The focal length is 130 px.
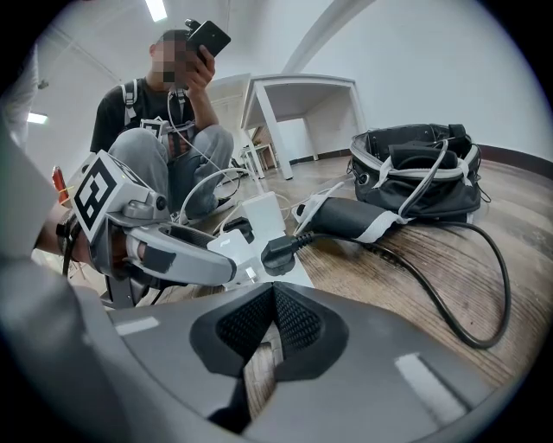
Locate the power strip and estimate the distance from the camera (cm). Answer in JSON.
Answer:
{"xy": [298, 274], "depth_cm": 12.3}

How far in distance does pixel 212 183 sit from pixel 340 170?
2.253 ft

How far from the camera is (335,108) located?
1.16 meters

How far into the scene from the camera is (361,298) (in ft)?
0.33

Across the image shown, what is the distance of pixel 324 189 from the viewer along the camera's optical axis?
1.471ft

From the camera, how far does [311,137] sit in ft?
5.87

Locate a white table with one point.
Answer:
(301,94)

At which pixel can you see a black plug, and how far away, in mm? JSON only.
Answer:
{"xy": [278, 256], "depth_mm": 127}

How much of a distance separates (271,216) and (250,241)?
0.179 feet

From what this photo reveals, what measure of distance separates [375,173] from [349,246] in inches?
5.78

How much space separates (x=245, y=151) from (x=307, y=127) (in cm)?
221.3

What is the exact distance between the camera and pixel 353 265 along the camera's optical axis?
0.14 metres

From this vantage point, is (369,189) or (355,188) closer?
(369,189)

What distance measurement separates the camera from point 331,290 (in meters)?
0.12

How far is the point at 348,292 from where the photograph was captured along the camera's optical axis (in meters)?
0.11

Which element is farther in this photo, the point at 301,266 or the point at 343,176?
the point at 343,176

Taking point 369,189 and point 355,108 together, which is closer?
point 369,189

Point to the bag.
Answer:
(414, 168)

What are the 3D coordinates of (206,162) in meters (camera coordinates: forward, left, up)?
(0.401, 0.240, 0.197)

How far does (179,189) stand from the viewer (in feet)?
1.40

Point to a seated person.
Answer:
(164, 148)

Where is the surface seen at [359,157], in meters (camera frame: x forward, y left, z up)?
(0.226, -0.170, 0.125)
